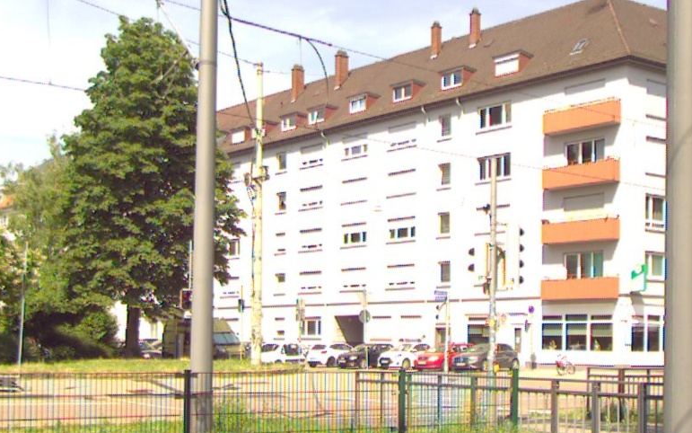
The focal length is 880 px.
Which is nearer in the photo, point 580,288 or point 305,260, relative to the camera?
point 580,288

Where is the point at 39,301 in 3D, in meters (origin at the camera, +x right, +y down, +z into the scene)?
(-13.95, 3.68, 39.44)

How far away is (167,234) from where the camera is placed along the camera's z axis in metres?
42.2

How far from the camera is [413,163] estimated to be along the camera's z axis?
56200 millimetres

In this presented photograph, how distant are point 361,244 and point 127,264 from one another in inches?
858

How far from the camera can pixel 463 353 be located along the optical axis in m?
44.0

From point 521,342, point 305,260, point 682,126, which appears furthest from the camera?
point 305,260

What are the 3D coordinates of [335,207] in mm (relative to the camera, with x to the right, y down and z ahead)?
(-821, -528, 60878)

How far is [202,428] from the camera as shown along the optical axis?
12374 millimetres

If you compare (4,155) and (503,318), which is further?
(4,155)

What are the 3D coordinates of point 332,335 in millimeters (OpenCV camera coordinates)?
(-849, 6859, 52463)

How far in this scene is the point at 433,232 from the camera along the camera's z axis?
5458 centimetres

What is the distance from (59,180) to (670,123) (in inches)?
1571

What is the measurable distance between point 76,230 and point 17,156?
17.9 m

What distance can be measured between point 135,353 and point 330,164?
26.6 m

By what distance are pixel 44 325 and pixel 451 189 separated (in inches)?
981

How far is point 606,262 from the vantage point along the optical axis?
4629 centimetres

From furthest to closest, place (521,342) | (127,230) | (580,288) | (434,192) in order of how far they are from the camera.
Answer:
(434,192), (521,342), (580,288), (127,230)

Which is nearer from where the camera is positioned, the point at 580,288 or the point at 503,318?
the point at 580,288

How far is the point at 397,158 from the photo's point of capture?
188ft

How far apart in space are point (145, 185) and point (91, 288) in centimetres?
532

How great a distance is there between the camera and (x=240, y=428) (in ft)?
40.9

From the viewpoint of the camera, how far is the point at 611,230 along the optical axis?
46.1 m
